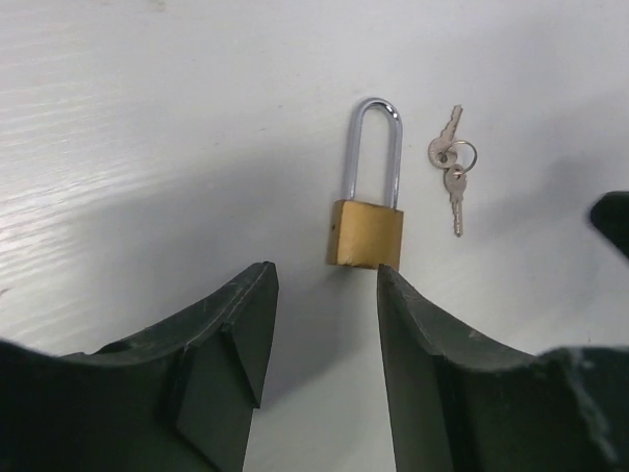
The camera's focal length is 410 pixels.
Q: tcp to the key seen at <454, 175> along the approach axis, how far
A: The forward offset of the key seen at <454, 175> from the gripper's fingertips along the gripper's axis is 5.9 cm.
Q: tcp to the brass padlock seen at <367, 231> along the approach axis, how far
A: The forward offset of the brass padlock seen at <367, 231> from the gripper's fingertips along the gripper's axis is 1.8 cm.
